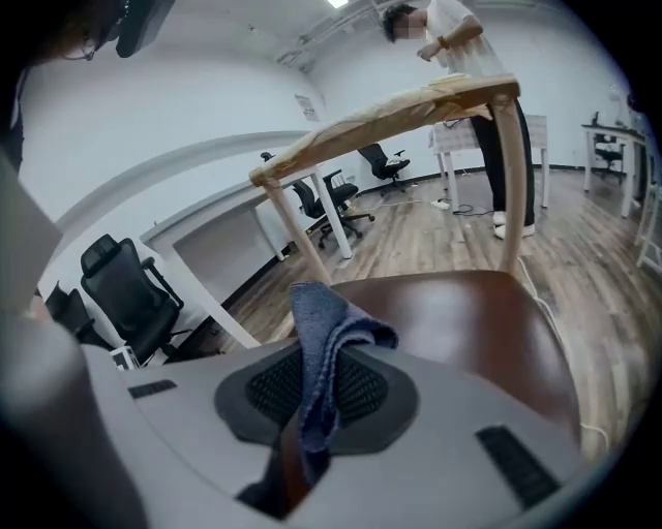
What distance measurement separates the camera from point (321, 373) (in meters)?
0.082

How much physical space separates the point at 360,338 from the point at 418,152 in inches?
133.82

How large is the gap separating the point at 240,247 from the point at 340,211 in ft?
3.698

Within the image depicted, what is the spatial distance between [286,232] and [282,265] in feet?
1.537

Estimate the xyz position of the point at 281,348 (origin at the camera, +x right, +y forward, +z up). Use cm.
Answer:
(-2.3, 8.0, -4.7)

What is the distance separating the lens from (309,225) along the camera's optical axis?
2251 mm

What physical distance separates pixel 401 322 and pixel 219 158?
193.8 centimetres

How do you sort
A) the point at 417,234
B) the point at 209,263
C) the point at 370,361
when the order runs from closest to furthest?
the point at 370,361 < the point at 417,234 < the point at 209,263

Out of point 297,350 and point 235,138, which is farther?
point 235,138

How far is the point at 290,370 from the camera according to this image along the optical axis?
0.077 meters

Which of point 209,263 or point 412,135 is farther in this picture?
point 412,135

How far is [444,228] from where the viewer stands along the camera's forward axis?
39.47 inches

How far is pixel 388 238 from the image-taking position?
1.240 m

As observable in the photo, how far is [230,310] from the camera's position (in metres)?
1.327

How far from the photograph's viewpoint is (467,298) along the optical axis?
0.166 metres

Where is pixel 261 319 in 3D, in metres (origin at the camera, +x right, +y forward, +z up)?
(-0.436, 1.032, -0.390)

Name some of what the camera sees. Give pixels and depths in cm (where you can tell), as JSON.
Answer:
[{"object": "brown seat", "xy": [465, 321]}, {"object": "cloth", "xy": [329, 325], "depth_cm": 8.9}, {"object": "pale wooden back rail", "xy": [393, 115]}]

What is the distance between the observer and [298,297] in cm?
10.0
